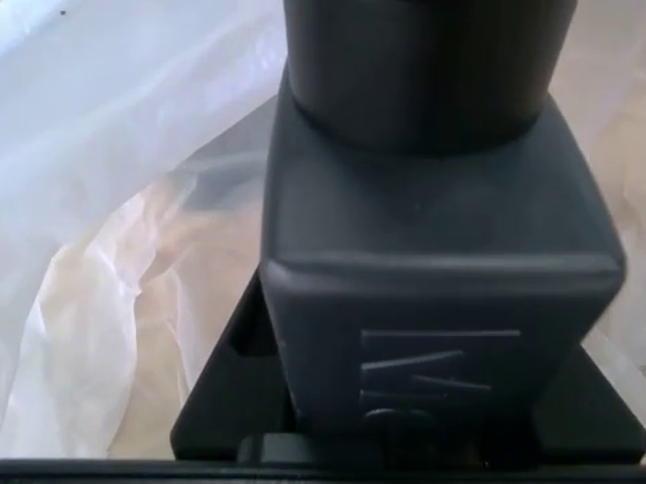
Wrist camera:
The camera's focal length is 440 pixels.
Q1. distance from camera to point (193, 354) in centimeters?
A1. 12.7 centimetres.

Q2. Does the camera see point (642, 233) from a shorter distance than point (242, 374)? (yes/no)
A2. No.

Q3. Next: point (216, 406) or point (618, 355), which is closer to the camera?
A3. Point (216, 406).

